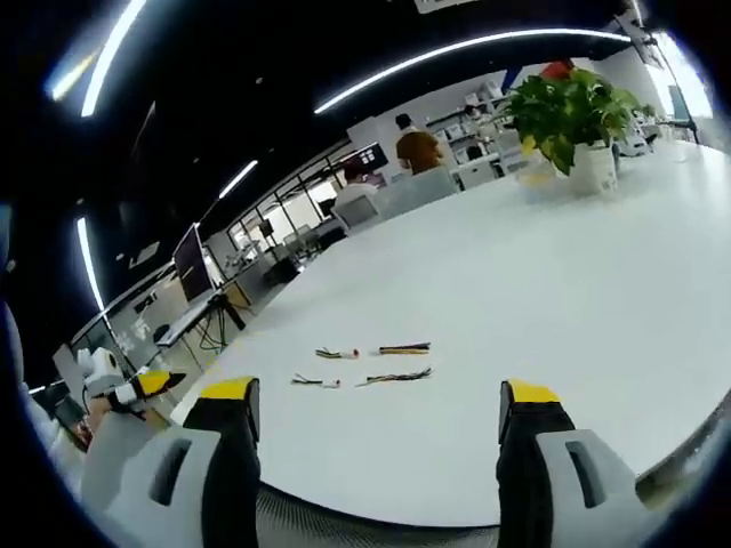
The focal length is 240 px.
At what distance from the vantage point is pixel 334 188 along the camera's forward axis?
5489 mm

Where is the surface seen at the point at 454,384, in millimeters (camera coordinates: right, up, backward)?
(76, -101, -209)

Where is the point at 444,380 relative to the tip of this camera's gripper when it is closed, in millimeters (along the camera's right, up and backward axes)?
(58, -45, -91)

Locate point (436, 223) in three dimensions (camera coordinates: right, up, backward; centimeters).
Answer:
(20.1, 18.1, -75.5)

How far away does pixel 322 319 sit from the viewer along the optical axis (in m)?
0.495

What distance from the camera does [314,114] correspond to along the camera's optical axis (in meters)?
3.851

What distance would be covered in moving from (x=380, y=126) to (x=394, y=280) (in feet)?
19.091

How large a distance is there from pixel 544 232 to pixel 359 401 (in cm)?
41.6

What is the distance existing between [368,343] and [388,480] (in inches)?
8.27

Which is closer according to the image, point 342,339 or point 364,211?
point 342,339

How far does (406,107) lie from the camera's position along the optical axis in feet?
15.119

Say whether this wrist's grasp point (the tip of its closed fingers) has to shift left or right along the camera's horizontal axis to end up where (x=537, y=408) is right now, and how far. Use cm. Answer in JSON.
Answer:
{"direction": "right", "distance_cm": 5.3}

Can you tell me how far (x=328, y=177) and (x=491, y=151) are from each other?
373.3cm

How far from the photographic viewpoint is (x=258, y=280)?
192.99 inches

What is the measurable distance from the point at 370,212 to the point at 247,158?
357.9 centimetres

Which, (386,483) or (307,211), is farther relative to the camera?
(307,211)

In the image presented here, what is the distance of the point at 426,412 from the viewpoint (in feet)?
0.638

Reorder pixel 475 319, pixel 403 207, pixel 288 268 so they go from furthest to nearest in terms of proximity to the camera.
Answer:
1. pixel 288 268
2. pixel 403 207
3. pixel 475 319

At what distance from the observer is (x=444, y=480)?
12.7cm

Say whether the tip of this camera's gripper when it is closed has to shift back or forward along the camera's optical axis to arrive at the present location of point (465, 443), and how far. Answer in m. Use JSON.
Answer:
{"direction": "forward", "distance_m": 0.020}

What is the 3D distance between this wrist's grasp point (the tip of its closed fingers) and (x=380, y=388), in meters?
0.138

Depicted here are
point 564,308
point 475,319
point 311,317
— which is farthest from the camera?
point 311,317

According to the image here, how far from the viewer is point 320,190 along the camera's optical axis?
554.4 cm

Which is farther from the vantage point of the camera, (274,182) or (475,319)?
(274,182)

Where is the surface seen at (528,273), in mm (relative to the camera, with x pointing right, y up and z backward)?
(218, 8, -295)

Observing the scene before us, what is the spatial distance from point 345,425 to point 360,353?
11.9 centimetres

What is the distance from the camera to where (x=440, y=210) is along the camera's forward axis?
0.893 m
